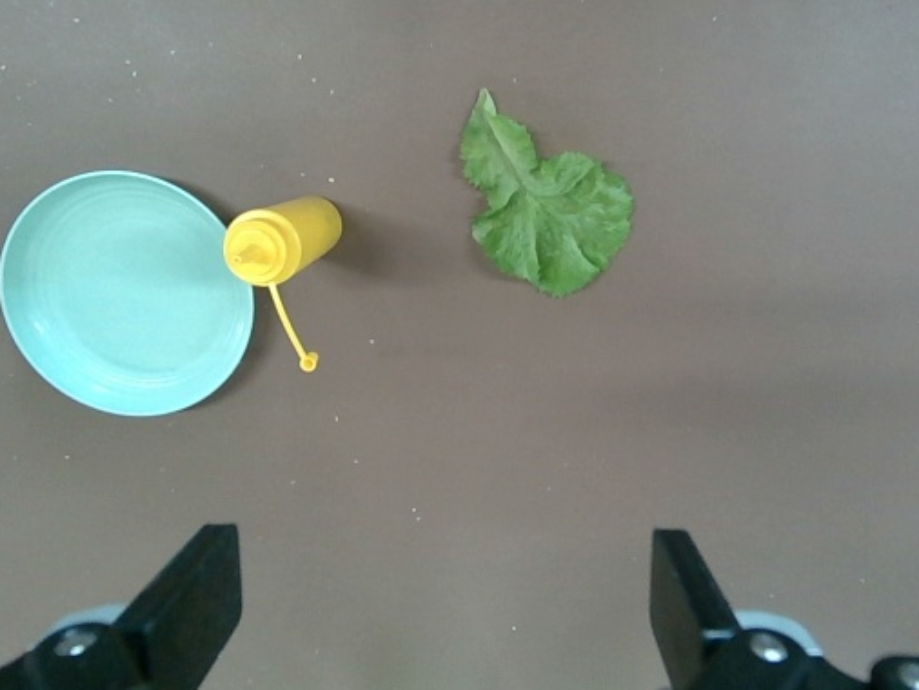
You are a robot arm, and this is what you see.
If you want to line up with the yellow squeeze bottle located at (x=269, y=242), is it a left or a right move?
That's left.
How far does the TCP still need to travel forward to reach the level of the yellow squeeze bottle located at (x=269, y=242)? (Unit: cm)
That'd be 26.3 centimeters.
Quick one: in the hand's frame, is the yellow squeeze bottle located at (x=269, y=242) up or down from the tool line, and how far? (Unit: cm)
Go 5.8 centimeters up.
